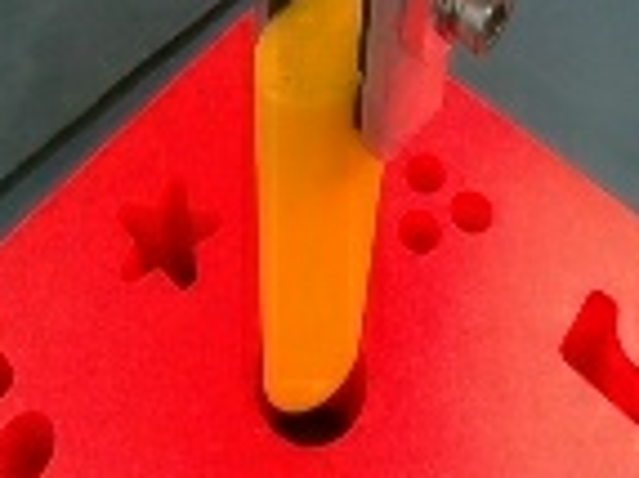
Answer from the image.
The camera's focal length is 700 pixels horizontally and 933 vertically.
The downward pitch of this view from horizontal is 54°.
